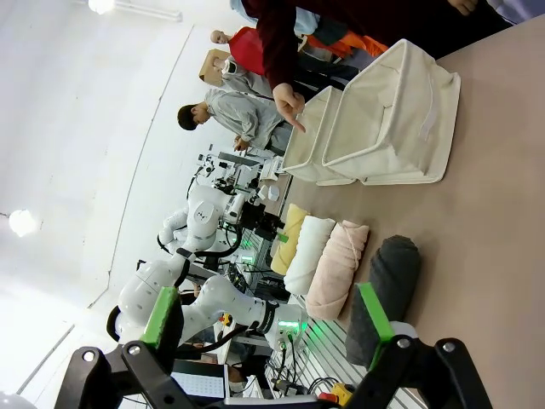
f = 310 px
### Tell me the distance from the viewpoint to the spot at pixel (91,177). Round it.
15 ft

### Tell me the distance from the viewpoint to the spot at pixel (101,102). Round it.
15 ft

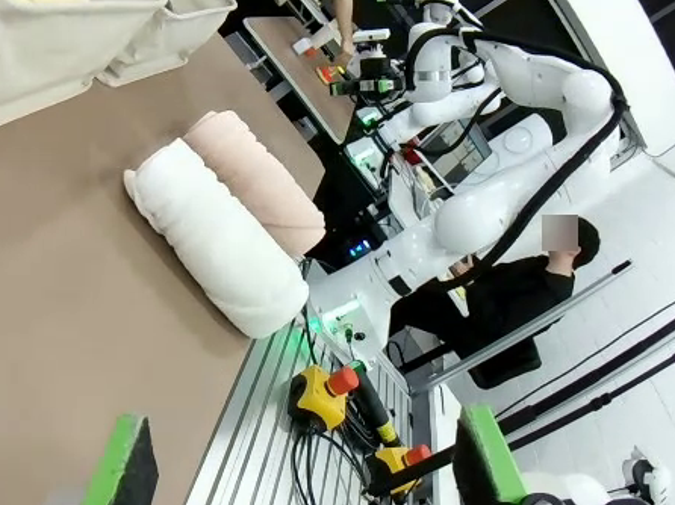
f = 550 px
### Tell me the distance from the viewpoint to the spot at pixel (27,380). Round it.
1 ft

### Tell me the distance from the viewpoint to the spot at pixel (625,315). Round it.
10 ft

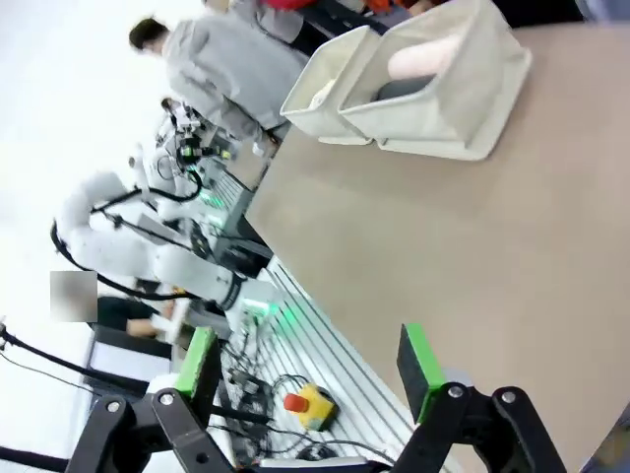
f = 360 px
### Tell me the distance from the viewpoint to the spot at pixel (309,331). Round it.
3 ft

### Tell me the distance from the viewpoint to the spot at pixel (583,303). Round it.
1 ft

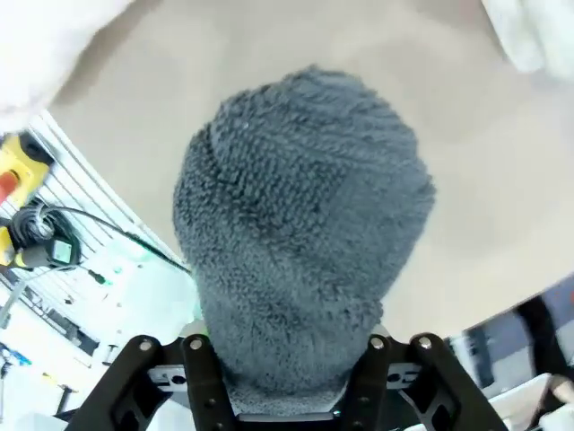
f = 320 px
### Tell me the distance from the viewpoint to the spot at pixel (439,318). Round it.
1 ft

